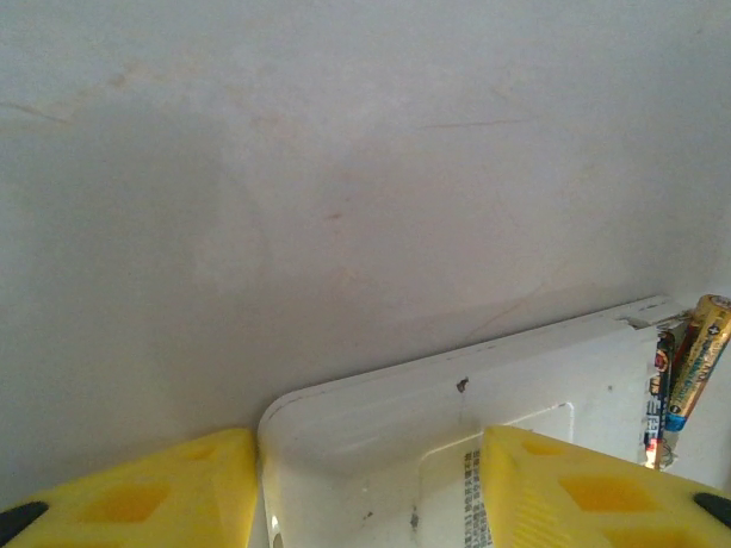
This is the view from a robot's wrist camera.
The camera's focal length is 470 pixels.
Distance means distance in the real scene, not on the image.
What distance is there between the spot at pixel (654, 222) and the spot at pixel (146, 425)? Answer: About 13.8 centimetres.
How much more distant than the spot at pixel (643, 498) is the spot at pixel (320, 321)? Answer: About 2.8 centimetres.
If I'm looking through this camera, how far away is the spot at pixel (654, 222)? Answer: About 13.3 centimetres.
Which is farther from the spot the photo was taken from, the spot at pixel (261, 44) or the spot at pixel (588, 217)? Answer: The spot at pixel (588, 217).
